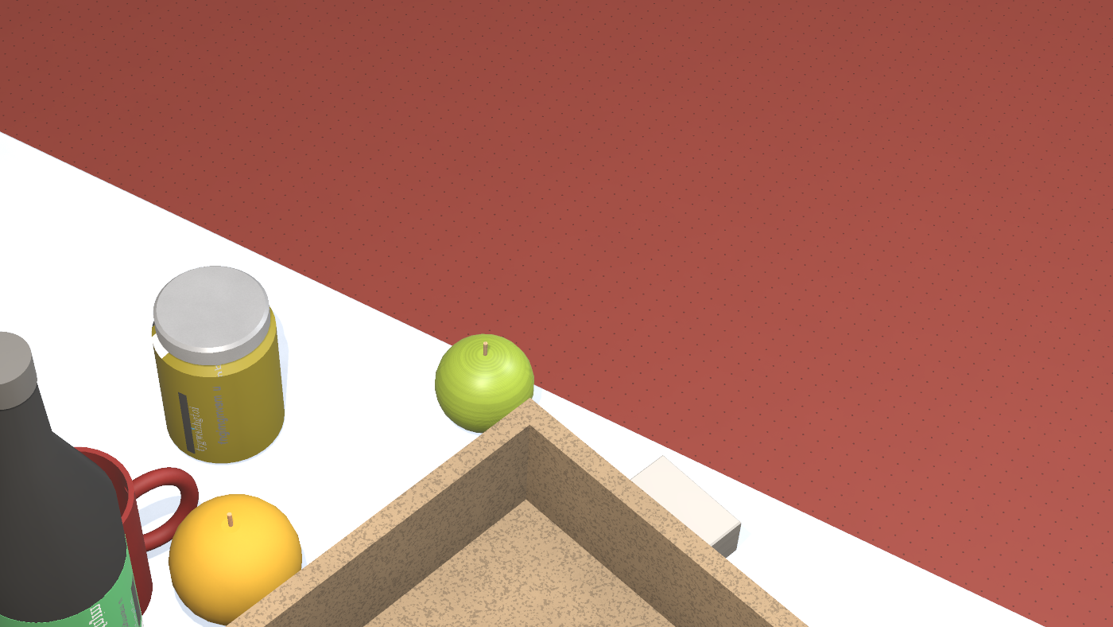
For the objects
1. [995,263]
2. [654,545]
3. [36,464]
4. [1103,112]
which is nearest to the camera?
[36,464]

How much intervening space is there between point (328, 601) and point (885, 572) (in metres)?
0.325

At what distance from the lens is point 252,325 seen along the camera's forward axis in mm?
1154

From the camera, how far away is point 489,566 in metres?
1.180

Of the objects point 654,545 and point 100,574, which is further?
point 654,545

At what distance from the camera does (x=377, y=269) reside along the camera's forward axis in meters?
2.132

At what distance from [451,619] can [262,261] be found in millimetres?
299

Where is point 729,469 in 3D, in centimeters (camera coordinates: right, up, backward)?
(16.7, -15.1, -198.2)

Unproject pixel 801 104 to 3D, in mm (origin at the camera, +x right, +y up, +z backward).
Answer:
(277, 236, -2320)

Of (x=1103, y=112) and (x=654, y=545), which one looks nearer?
(x=654, y=545)

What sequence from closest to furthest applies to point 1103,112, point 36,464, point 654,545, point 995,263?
1. point 36,464
2. point 654,545
3. point 995,263
4. point 1103,112

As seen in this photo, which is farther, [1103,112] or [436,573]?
[1103,112]

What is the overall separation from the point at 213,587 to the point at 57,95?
129.3 centimetres

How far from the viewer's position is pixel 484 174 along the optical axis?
2.228 metres

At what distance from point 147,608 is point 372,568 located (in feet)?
0.454

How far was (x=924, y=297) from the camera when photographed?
2.137 meters

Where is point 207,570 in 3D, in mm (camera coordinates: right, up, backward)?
(-187, -138, -1104)

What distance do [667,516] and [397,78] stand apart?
1.282 metres

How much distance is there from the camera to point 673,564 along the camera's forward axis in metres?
1.120

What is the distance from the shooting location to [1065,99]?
7.688 feet

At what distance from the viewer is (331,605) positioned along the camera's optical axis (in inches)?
43.55

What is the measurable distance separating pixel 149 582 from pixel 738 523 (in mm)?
335

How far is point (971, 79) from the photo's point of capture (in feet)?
7.741
